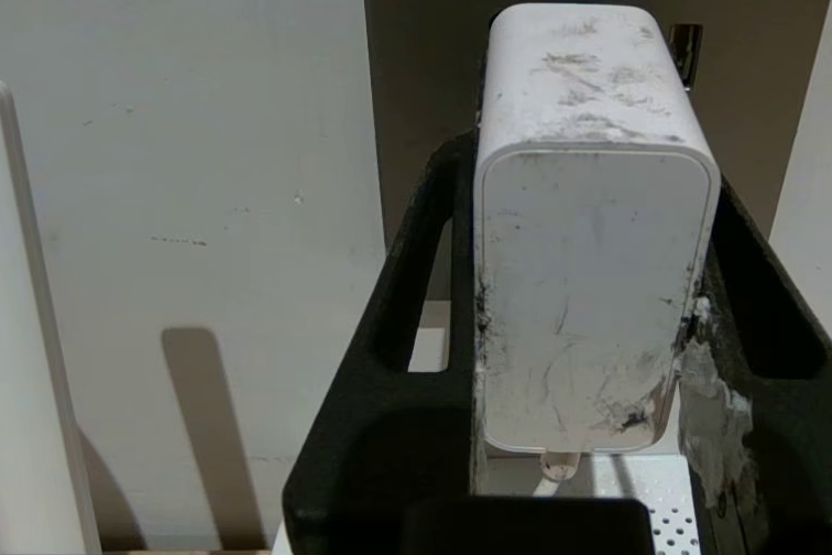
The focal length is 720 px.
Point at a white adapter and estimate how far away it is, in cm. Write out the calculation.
Pixel: (597, 189)
Endpoints: (474, 225), (709, 232)
Apparent span = sqrt((709 - 474)^2 + (232 - 225)^2) = 235 px
True span: about 2.9 cm
Distance from the camera = focal length * true span / apparent span = 720 * 2.9 / 235 = 8.9 cm
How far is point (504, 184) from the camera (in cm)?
8.5
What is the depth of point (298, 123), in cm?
15.4
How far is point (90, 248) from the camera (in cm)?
16.7
